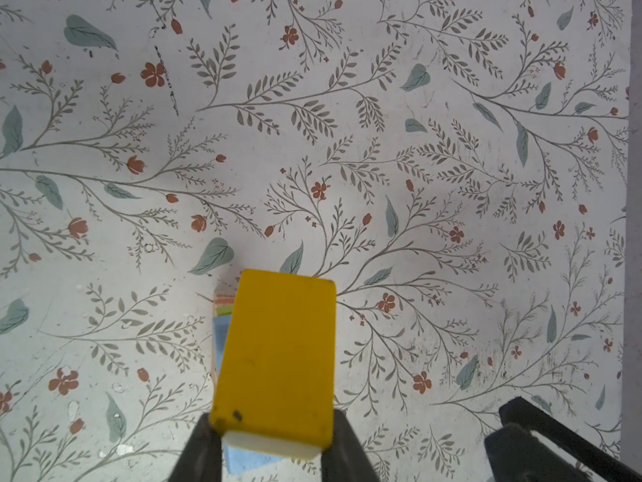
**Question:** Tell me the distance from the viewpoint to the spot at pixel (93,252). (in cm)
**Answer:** Along the camera's viewing axis, the spot at pixel (93,252) is 19.8 centimetres out.

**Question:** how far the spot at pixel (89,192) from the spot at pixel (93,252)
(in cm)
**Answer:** The spot at pixel (89,192) and the spot at pixel (93,252) are 3.7 centimetres apart.

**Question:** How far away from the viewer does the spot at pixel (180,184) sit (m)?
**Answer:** Along the camera's viewing axis, the spot at pixel (180,184) is 0.220 metres out.

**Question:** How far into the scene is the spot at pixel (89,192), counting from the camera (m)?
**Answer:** From the lens, the spot at pixel (89,192) is about 0.197 metres away.

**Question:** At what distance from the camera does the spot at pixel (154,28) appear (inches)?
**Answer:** In camera coordinates, the spot at pixel (154,28) has a depth of 8.4 inches.

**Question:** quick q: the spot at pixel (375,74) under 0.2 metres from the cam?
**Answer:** No

